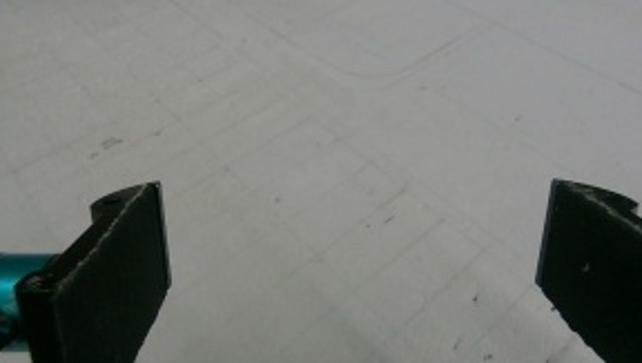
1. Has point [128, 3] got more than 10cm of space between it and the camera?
Yep.
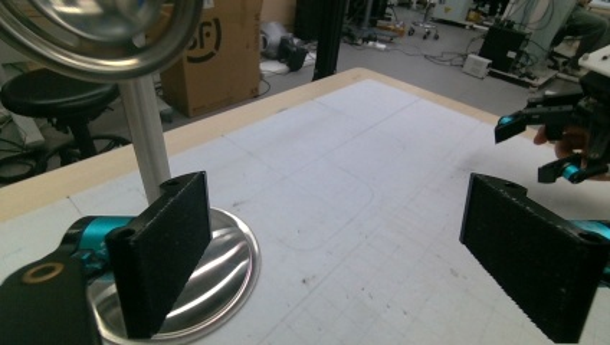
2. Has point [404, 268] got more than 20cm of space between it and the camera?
Yep.
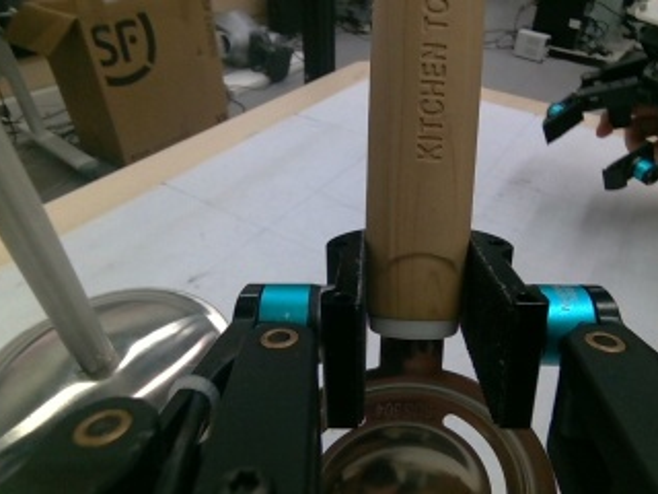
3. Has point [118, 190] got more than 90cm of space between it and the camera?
Nope.
